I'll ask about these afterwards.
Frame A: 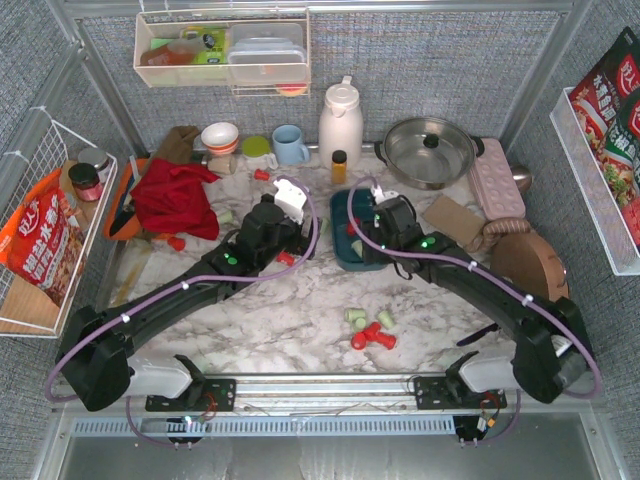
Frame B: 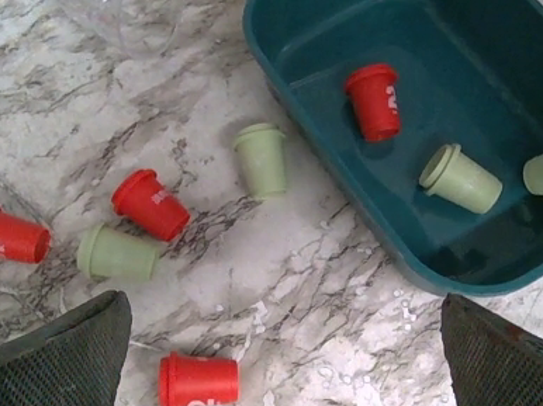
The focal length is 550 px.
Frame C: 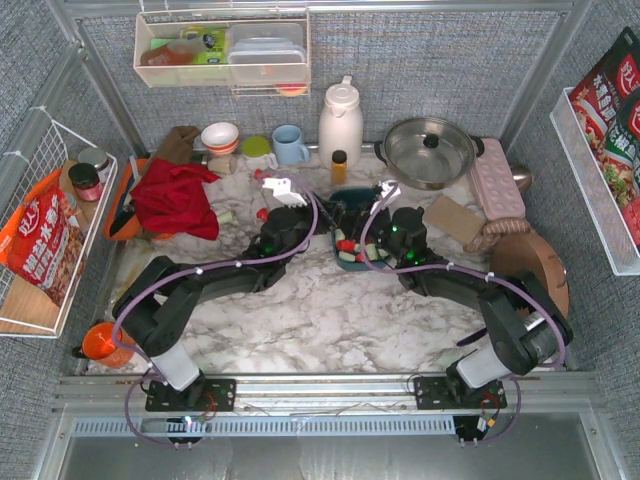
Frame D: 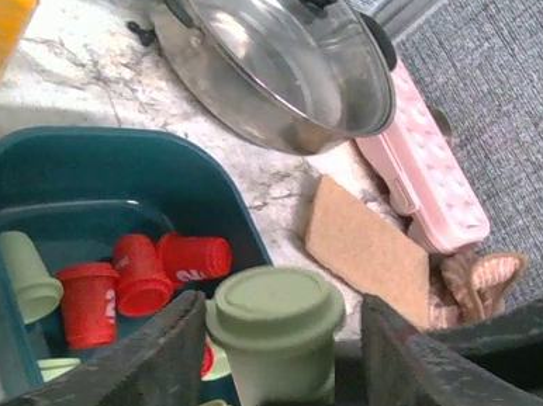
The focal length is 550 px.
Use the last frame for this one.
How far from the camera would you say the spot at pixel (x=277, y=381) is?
roughly 0.139 meters
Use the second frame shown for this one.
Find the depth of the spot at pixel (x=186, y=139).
roughly 0.390 meters
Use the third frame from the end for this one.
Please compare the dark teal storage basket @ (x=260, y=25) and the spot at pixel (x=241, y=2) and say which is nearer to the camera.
the dark teal storage basket @ (x=260, y=25)
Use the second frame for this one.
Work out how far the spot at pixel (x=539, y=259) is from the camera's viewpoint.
roughly 0.304 meters
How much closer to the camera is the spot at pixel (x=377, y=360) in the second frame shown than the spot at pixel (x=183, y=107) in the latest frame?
0.153 meters
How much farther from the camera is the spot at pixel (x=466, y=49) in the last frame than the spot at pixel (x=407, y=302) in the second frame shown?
0.378 meters
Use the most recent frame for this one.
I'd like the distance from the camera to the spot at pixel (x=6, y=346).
roughly 0.249 meters
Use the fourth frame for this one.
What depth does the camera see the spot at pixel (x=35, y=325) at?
roughly 0.299 meters
